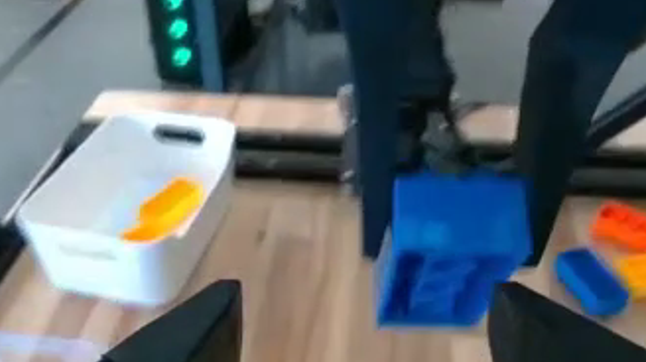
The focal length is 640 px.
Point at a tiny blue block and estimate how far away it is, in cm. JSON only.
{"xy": [591, 282], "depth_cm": 54.4}
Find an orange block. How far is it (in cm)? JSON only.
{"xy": [625, 227], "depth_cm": 60.4}
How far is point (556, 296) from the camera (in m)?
0.561
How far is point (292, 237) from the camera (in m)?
0.629
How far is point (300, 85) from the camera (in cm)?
224.0
